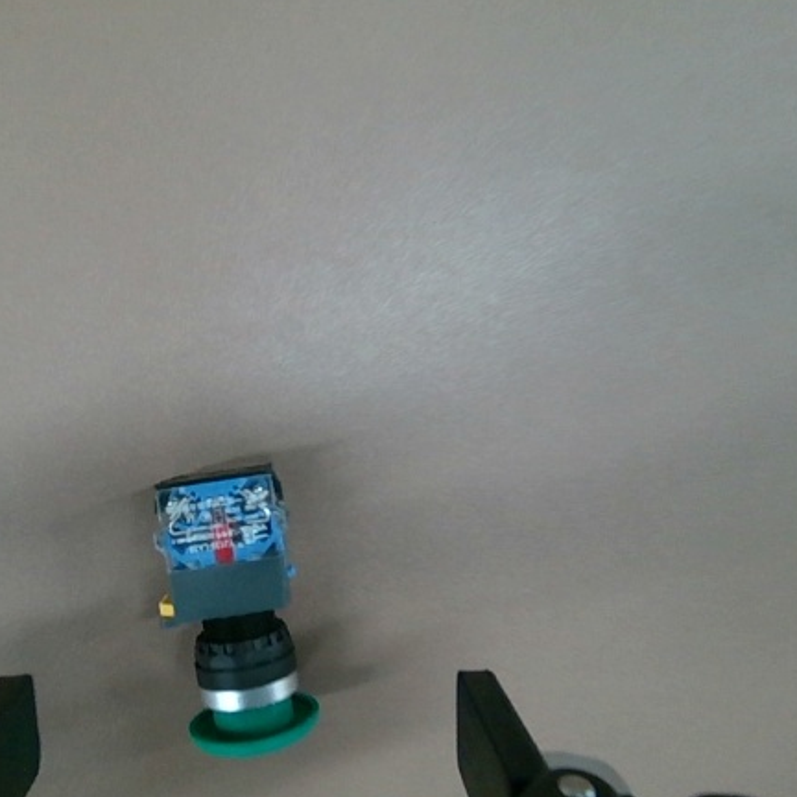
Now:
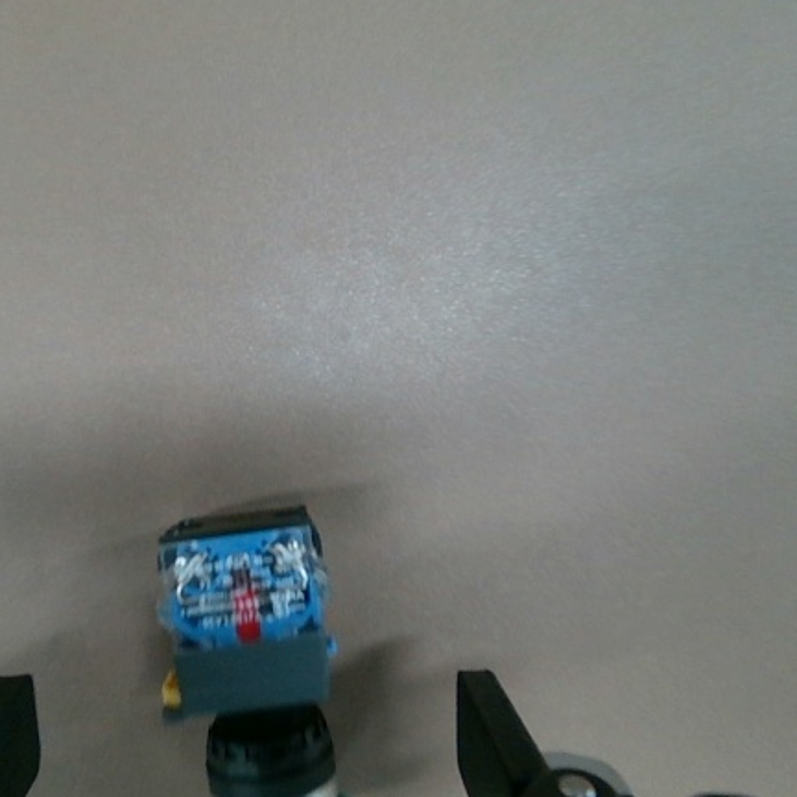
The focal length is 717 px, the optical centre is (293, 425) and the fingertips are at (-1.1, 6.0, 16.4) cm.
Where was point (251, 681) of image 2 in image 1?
[227, 594]
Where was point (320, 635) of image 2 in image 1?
[280, 559]
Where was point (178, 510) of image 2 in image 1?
[171, 468]
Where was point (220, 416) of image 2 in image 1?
[205, 392]
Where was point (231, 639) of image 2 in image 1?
[211, 561]
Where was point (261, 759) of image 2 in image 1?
[236, 654]
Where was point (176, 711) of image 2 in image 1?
[170, 619]
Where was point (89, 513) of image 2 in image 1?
[100, 472]
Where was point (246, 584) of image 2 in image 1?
[222, 519]
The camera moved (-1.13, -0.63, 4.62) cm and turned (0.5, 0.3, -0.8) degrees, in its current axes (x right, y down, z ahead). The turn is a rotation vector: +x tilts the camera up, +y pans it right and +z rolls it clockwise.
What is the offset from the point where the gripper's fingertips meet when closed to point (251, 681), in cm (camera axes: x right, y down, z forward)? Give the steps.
Match in image 1: (227, 594)
Lens distortion: small
Without the rotation = (227, 594) rotated by (-0.5, -0.3, 0.8) degrees = (221, 600)
Parallax in y = 600 - 681 = -81 px
Pixels from centre = 600 - 425 = 175 px
Depth = (focal length * move down - pixels from centre * move ahead) / parallax = (717 * (-0.63) - 175 * 4.62) / (-81) = (-451.71 - 808.5) / (-81) = -1260.21 / (-81) = 15.6 cm
Right of the camera = (x - centre x) * depth / focal length = (251 - 293) * 15.6 / 717 = -0.9 cm
Down from the camera = (y - centre y) * depth / focal length = (681 - 425) * 15.6 / 717 = 5.6 cm
Offset = (right, down, depth) - fingertips = (-0.9, 5.6, 15.6) - (-1.1, 6.0, 16.4) = (0.2, -0.4, -0.8) cm
Is that point where the fingertips would close? yes
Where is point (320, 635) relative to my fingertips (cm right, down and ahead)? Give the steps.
Match in image 1: (280, 559)
Lens distortion: small
Without the rotation = (280, 559) rotated by (-0.5, -0.3, 0.8) degrees = (274, 565)
Parallax in y = 565 - 635 = -70 px
Pixels from centre = 565 - 425 = 140 px
Depth = (focal length * move down - pixels from centre * move ahead) / parallax = (717 * (-0.63) - 140 * 4.62) / (-70) = (-451.71 - 646.8) / (-70) = -1098.51 / (-70) = 15.7 cm
Right of the camera = (x - centre x) * depth / focal length = (320 - 293) * 15.7 / 717 = 0.6 cm
Down from the camera = (y - centre y) * depth / focal length = (635 - 425) * 15.7 / 717 = 4.6 cm
Offset = (right, down, depth) - fingertips = (0.6, 4.6, 15.7) - (-1.1, 6.0, 16.4) = (1.7, -1.4, -0.7) cm
Is that point where the fingertips would close? maybe
